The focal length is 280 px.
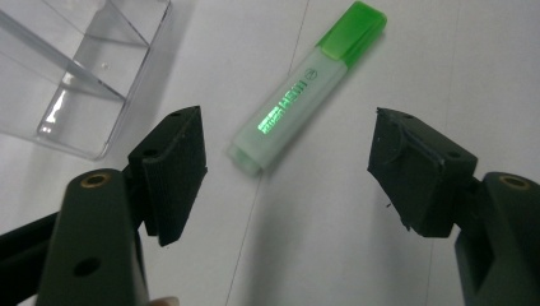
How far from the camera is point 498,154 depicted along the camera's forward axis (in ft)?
0.468

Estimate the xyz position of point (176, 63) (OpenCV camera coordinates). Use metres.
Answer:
(-0.065, -0.062, 0.190)

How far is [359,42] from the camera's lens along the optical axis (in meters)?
0.157

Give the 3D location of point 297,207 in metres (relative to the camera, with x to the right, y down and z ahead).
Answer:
(0.015, 0.029, 0.151)

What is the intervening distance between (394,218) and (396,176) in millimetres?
56

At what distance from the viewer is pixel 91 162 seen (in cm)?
17.9

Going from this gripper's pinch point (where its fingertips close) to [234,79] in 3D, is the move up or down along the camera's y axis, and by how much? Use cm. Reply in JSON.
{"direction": "up", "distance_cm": 4.3}

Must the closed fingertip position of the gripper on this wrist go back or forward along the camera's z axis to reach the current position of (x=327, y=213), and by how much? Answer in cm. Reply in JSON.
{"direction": "forward", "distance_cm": 4.0}

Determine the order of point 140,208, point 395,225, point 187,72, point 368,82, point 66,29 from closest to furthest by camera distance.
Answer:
1. point 140,208
2. point 395,225
3. point 368,82
4. point 187,72
5. point 66,29

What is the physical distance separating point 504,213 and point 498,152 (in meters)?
0.106

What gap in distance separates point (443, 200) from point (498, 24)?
148 millimetres

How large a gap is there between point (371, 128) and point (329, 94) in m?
0.032

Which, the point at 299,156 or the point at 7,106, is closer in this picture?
the point at 299,156

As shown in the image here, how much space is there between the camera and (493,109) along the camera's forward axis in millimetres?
149

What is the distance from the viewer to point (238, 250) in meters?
0.149

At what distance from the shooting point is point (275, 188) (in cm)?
15.6

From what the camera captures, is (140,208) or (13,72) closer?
(140,208)

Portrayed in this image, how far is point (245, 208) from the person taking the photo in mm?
155

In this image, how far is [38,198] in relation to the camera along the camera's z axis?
17.7 cm

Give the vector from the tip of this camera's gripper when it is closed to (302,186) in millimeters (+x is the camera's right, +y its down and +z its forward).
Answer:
(13, 23, 46)

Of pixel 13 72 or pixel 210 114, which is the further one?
pixel 13 72

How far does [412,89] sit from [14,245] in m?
0.179

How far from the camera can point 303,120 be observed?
0.508 feet

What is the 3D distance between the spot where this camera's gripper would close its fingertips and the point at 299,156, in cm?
5.3

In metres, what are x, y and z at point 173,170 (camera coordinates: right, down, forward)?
(-0.029, 0.005, 0.083)

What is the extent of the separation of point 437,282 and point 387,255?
0.024 m

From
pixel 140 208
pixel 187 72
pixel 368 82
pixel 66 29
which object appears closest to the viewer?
pixel 140 208
